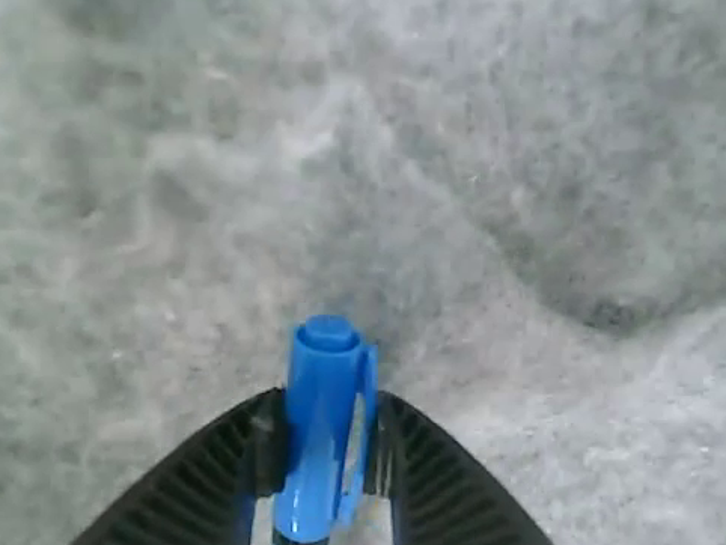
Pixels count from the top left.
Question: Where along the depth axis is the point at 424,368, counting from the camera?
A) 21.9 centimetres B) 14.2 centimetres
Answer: B) 14.2 centimetres

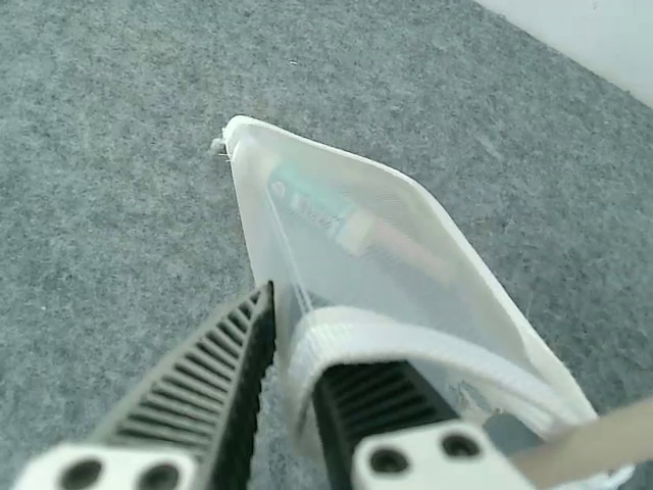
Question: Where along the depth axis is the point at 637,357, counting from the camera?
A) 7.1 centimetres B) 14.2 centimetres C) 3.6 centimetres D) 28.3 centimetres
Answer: D) 28.3 centimetres

